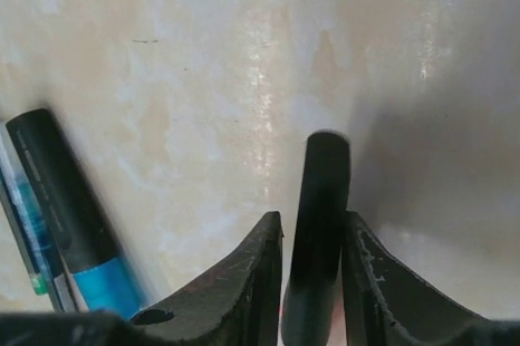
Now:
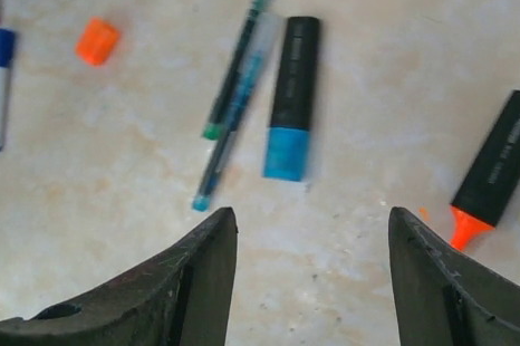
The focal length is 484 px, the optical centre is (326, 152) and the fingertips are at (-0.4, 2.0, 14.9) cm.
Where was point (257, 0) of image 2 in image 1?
out of view
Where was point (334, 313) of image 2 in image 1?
out of view
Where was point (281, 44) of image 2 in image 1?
[20, 163]
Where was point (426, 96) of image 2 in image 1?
[201, 158]
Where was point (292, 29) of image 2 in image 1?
[17, 140]
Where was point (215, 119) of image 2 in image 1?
[34, 271]
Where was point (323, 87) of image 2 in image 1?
[100, 189]
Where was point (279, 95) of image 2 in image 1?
[54, 230]
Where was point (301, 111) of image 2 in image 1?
[88, 239]
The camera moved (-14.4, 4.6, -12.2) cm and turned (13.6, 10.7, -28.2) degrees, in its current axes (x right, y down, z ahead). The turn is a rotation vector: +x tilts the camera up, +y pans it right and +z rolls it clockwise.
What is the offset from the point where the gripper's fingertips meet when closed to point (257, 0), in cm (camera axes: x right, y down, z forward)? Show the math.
In image 1: out of view, so can't triangulate
Depth by eye ≈ 32.4 cm
Right of the camera = (x − centre x) × depth ÷ focal length = (257 − 326) × 32.4 ÷ 484 = -4.6 cm
Down from the camera = (y − centre y) × depth ÷ focal length = (0 − 152) × 32.4 ÷ 484 = -10.2 cm
From the fingertips = (right, down, depth) − fingertips = (-4.6, -10.2, 32.4) − (-0.4, 2.0, 14.9) = (-4.2, -12.2, 17.5) cm
Between the fingers? no
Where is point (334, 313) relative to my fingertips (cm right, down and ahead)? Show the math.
In image 1: out of view, so can't triangulate
Depth by eye ≈ 29.8 cm
Right of the camera = (x − centre x) × depth ÷ focal length = (334 − 326) × 29.8 ÷ 484 = 0.5 cm
Down from the camera = (y − centre y) × depth ÷ focal length = (313 − 152) × 29.8 ÷ 484 = 9.9 cm
From the fingertips = (right, down, depth) − fingertips = (0.5, 9.9, 29.8) − (-0.4, 2.0, 14.9) = (0.9, 7.9, 14.9) cm
Between the fingers? no
